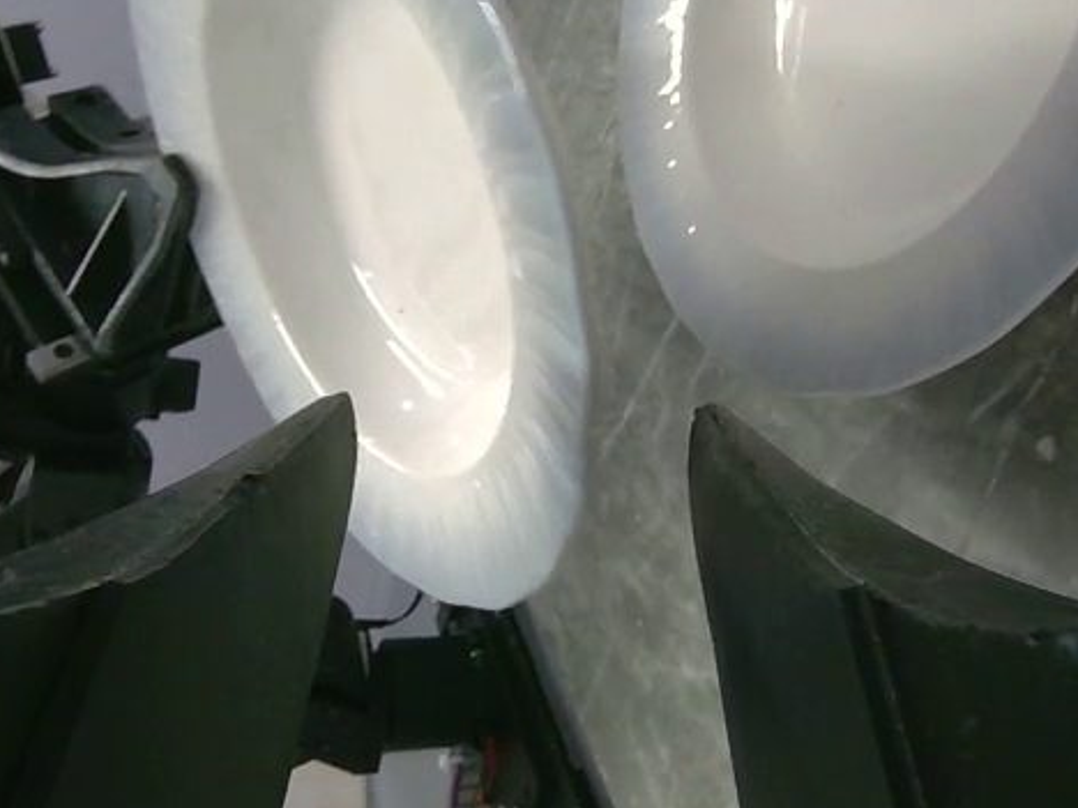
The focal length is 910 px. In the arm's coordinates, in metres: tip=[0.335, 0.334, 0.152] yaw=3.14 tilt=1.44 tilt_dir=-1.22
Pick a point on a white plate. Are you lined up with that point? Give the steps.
White plate: pixel (335, 81)
Going straight down, the gripper lands at: (552, 423)
Gap right in the picture: about -0.057 m
Gap up in the picture: about 0.091 m
Picture right, in the arm's axes = (cos(yaw), sin(yaw)) = (cos(3.14), sin(3.14)) = (-1.000, 0.002)
Picture up, in the arm's axes = (-sin(yaw), cos(yaw)) = (-0.002, -1.000)
Move = gap right * picture right + gap up * picture up = -0.057 * (-1.000, 0.002) + 0.091 * (-0.002, -1.000) = (0.057, -0.091) m
Target = tip + move = (0.335, 0.334) + (0.057, -0.091) = (0.392, 0.243) m
Distance to move = sqrt(0.057^2 + (-0.091)^2) = 0.107 m
Lined up (within 0.02 m)? 0.107 >= 0.02, so no
